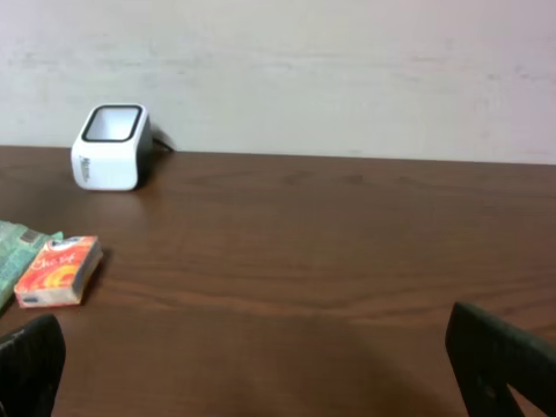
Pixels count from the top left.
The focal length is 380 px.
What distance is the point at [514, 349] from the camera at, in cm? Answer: Estimated at 7.6cm.
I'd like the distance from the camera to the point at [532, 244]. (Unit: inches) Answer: 16.5in, roughly.
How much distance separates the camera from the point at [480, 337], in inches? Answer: Approximately 3.4in.
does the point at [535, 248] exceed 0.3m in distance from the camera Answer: yes
